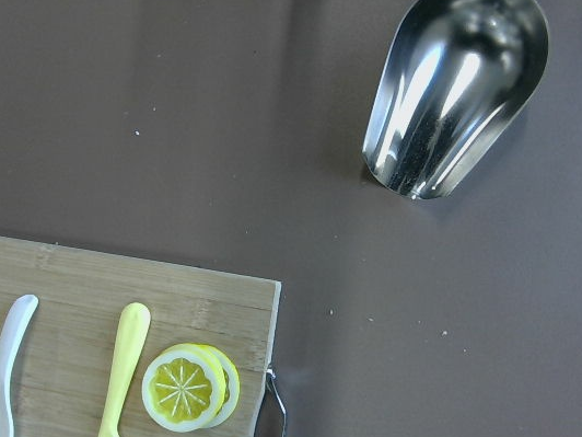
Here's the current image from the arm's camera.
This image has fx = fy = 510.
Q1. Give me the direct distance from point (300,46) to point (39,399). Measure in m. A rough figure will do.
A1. Approx. 0.33 meters

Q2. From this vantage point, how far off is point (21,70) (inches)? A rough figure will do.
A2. Approx. 17 inches

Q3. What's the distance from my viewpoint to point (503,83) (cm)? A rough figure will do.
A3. Approx. 33 centimeters

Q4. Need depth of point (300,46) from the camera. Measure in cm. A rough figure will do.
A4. Approx. 38 centimeters

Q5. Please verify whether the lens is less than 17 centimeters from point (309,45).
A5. No

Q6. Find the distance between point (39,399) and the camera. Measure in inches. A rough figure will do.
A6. Approx. 15 inches

